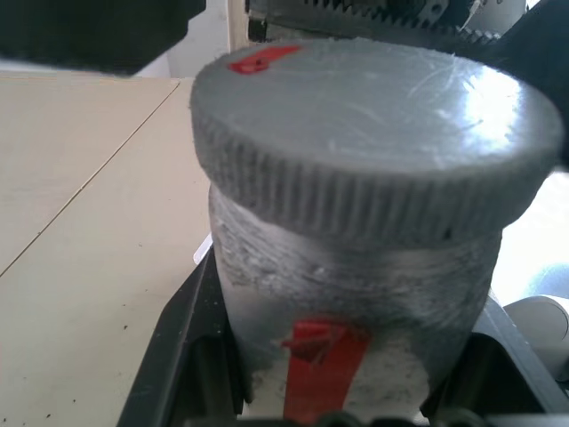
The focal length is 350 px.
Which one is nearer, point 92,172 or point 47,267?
point 47,267

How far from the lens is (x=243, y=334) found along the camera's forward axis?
0.199 feet

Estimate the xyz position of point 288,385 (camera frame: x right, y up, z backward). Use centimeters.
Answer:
(0.1, -3.0, -6.1)

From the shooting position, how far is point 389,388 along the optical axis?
0.06 metres

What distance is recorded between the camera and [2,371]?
20.5 centimetres

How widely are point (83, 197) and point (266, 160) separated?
35.1cm

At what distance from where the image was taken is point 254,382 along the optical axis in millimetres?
64

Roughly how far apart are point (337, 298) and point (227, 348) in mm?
22

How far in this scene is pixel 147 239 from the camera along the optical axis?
0.30 m

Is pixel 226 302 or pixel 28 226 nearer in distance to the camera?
pixel 226 302

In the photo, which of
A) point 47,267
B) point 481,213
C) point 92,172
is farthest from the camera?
point 92,172

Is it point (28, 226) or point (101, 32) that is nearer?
point (101, 32)

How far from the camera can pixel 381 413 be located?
2.50 inches

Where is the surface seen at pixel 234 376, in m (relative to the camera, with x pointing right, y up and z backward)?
(-0.009, -0.030, -0.065)

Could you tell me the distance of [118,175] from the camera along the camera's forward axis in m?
0.37

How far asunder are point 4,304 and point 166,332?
25.5cm

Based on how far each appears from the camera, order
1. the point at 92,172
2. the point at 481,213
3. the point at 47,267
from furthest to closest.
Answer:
the point at 92,172 → the point at 47,267 → the point at 481,213

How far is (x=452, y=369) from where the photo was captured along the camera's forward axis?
0.212ft

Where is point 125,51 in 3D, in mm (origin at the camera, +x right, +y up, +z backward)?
(-35, 36, -76)

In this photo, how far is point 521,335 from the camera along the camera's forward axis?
6.3 centimetres

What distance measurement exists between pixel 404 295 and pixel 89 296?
253 millimetres

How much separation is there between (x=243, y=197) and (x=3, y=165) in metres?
0.45

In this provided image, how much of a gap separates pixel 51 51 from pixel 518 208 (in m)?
0.08
